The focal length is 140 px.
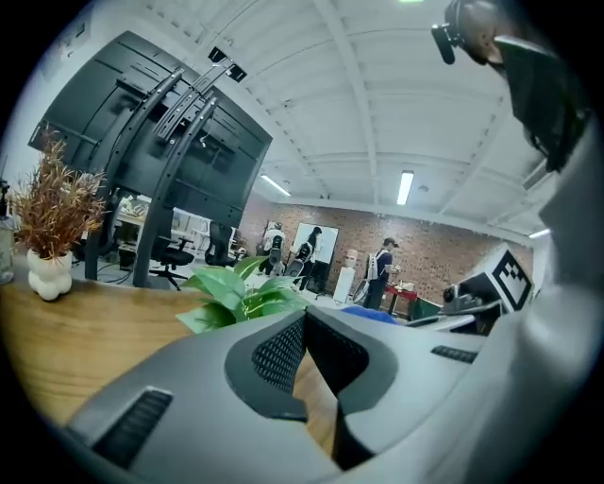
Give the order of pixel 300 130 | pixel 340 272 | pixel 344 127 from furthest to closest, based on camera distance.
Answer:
1. pixel 340 272
2. pixel 300 130
3. pixel 344 127

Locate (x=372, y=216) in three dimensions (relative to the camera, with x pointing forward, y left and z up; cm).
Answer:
(358.9, -186.5, 64.2)

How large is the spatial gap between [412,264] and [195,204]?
13.311 feet

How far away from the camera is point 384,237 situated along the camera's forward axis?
3.36m

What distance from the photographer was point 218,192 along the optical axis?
2.104 feet

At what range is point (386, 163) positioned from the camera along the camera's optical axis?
226.4cm

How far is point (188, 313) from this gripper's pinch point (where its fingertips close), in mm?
158

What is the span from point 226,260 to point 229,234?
410mm

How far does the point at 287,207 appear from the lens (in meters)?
4.66

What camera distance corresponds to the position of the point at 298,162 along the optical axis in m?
2.78

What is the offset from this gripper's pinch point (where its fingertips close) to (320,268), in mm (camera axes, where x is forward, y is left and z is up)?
(3324, -419, -637)

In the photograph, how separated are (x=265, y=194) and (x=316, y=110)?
3.24m

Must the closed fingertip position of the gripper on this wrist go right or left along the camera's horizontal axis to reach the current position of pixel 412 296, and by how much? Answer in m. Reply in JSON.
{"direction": "right", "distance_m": 1.833}

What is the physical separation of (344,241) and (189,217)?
375.8cm

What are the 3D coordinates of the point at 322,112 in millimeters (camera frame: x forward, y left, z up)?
(1667, -284, 1895)

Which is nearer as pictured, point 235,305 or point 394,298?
point 235,305

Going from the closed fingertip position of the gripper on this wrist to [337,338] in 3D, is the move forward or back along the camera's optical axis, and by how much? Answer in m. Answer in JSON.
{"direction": "back", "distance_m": 0.040}

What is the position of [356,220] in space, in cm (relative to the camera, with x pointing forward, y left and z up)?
(372.7, -145.1, 54.7)

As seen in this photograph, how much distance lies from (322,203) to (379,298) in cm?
302.9

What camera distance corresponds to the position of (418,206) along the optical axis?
3047mm

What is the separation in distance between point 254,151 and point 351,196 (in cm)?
349.5

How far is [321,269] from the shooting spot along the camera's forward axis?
11.242 feet

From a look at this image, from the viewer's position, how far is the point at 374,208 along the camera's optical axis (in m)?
3.61

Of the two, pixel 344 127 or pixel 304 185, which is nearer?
pixel 344 127

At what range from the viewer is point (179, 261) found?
1361 mm

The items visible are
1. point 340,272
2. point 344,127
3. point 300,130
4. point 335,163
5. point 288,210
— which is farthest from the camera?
point 288,210

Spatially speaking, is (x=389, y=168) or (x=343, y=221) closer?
(x=389, y=168)
